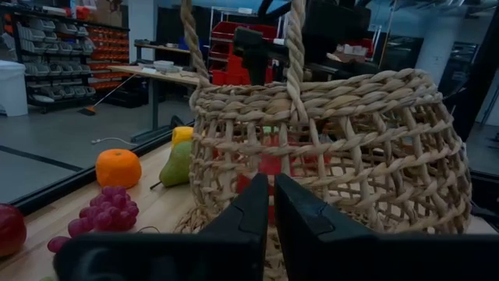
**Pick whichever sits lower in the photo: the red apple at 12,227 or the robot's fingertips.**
The red apple at 12,227 is lower in the photo.

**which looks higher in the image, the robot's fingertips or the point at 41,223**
The robot's fingertips are higher in the image.

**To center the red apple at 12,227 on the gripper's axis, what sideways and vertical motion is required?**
To line the gripper up with the red apple at 12,227 in its own frame, it should move 28.0 centimeters to the left and 13.0 centimeters down.

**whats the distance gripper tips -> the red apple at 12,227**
The gap from the gripper tips to the red apple at 12,227 is around 33.7 centimeters.

